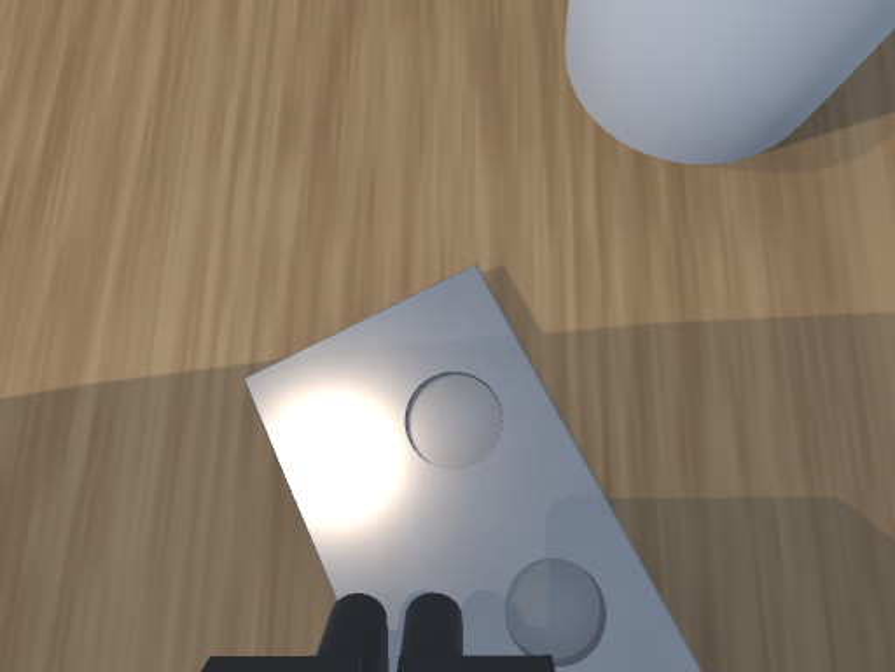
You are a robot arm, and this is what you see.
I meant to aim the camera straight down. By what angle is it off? 15 degrees.
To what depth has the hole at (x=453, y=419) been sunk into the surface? 3 millimetres.
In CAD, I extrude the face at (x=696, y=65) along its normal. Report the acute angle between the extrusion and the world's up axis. 88 degrees.
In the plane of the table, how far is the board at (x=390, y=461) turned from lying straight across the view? 63 degrees.
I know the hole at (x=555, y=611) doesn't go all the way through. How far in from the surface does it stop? 7 millimetres.
